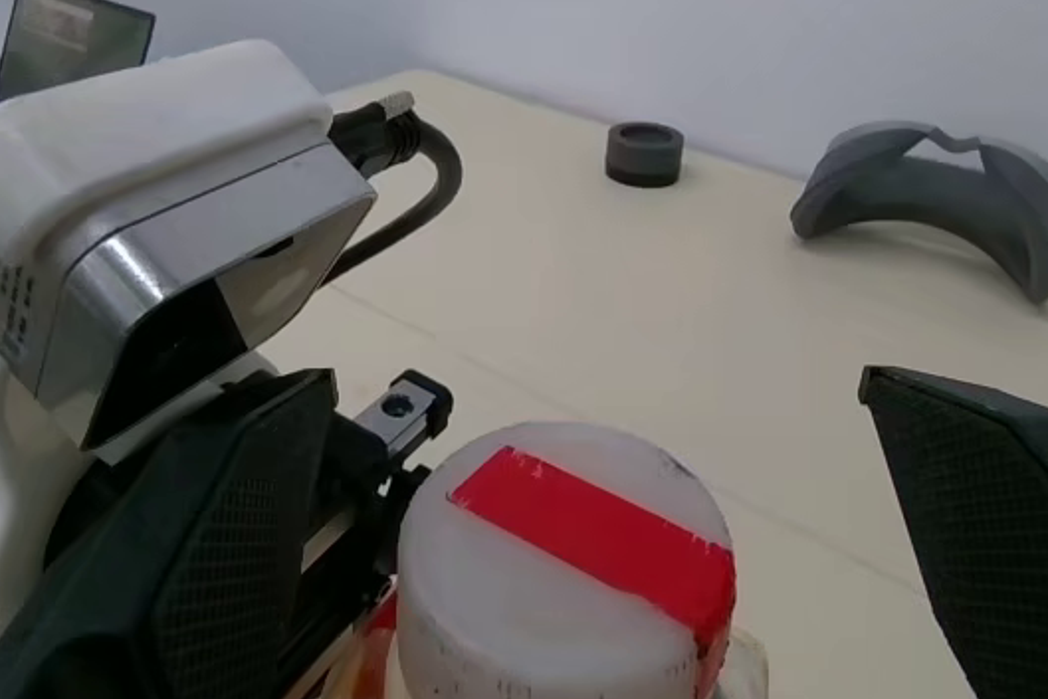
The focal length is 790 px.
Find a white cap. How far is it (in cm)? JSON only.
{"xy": [559, 672], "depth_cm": 8.0}
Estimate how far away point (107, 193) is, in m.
0.09
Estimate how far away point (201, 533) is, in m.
0.07
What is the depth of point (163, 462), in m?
0.07
